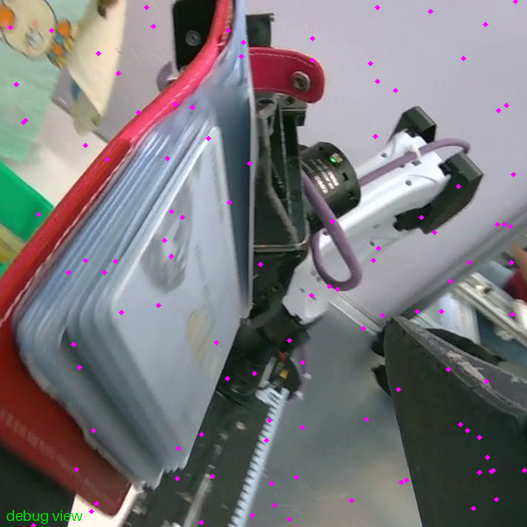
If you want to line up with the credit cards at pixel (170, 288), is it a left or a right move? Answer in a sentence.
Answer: Pretty sure it's left.
